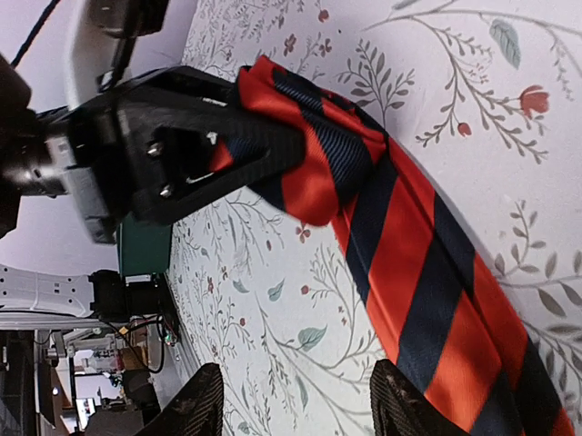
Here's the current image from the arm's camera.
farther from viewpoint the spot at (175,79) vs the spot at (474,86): The spot at (175,79)
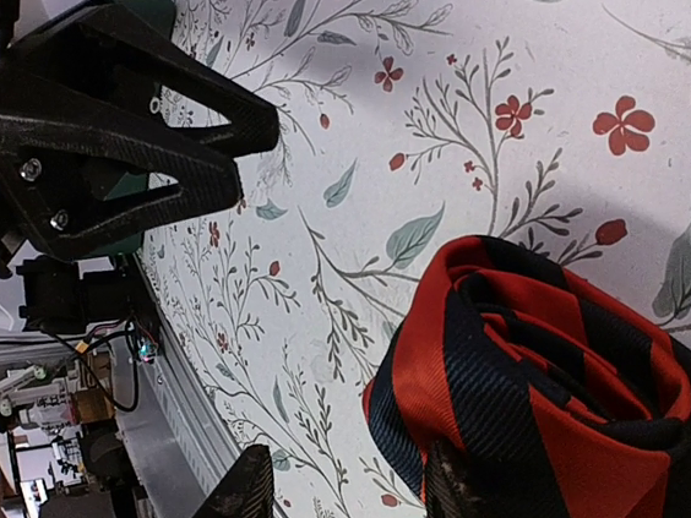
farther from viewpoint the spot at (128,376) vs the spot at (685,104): The spot at (128,376)
